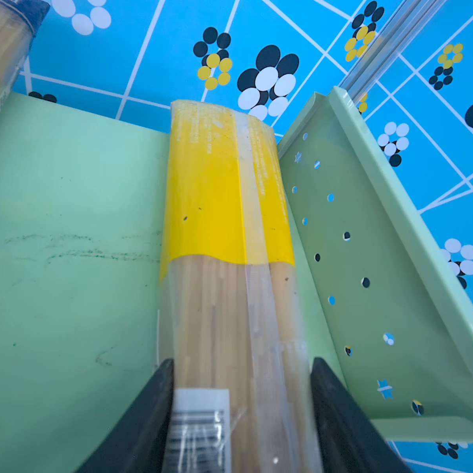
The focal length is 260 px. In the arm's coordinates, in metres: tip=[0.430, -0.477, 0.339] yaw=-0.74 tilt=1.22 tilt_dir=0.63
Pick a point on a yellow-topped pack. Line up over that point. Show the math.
Yellow-topped pack: at (216, 204)
Going straight down, the gripper lands at: (197, 390)
Gap right in the image ≈ -0.016 m (as if seen from straight overhead; perspective puts the point's pixel right of the landing spot)
Gap up in the image ≈ 0.064 m
Image right, in the arm's axes = (cos(yaw), sin(yaw)) = (cos(-0.74), sin(-0.74)) = (0.738, -0.674)
Image up, in the arm's axes = (-sin(yaw), cos(yaw)) = (0.674, 0.738)
Move = gap right × image right + gap up × image up = -0.016 × (0.738, -0.674) + 0.064 × (0.674, 0.738) = (0.031, 0.058) m
Target = tip + move = (0.430, -0.477) + (0.031, 0.058) = (0.461, -0.419) m
Length of the move = √(0.031² + 0.058²) = 0.066 m
Lined up already (within 0.02 m)? 0.066 ≥ 0.02, so no
